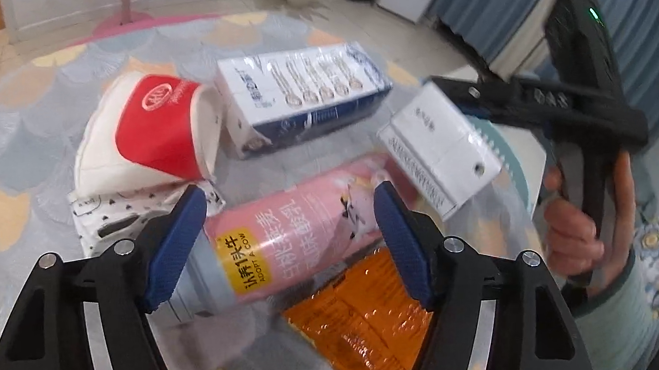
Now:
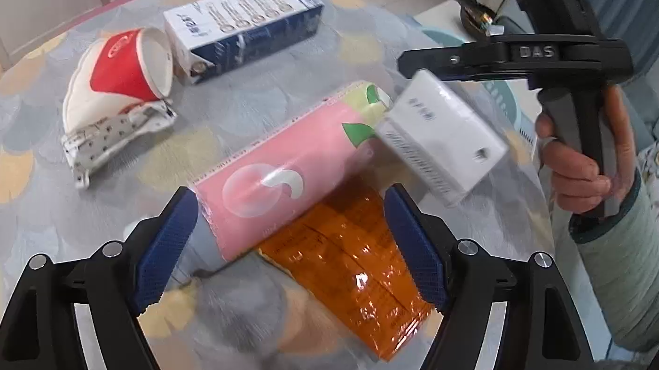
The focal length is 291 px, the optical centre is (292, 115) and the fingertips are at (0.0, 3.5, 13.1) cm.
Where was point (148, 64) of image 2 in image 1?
[199, 136]
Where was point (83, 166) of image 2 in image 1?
[96, 244]
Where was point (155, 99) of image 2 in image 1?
[200, 180]
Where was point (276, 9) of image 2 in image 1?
[345, 85]
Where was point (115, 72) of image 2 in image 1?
[153, 136]
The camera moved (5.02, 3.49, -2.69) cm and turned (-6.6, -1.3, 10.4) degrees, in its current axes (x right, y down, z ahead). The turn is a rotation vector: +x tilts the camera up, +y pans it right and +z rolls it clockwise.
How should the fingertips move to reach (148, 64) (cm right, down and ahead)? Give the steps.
Match in image 1: (199, 136)
Lens distortion: too large to triangulate
Depth by eye ≈ 16.6 cm
Right of the camera ≈ -9.1 cm
Down from the camera ≈ -3.3 cm
Offset = (right, down, depth) − fingertips = (-9.1, -3.3, 16.6) − (0.0, 3.5, 13.1) = (-9.1, -6.8, 3.5) cm
Between the fingers? no
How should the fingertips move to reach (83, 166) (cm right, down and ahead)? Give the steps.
Match in image 1: (96, 244)
Lens distortion: too large to triangulate
Depth by eye ≈ 13.3 cm
Right of the camera ≈ -12.0 cm
Down from the camera ≈ 2.9 cm
Offset = (right, down, depth) − fingertips = (-12.0, 2.9, 13.3) − (0.0, 3.5, 13.1) = (-12.0, -0.6, 0.2) cm
Between the fingers? no
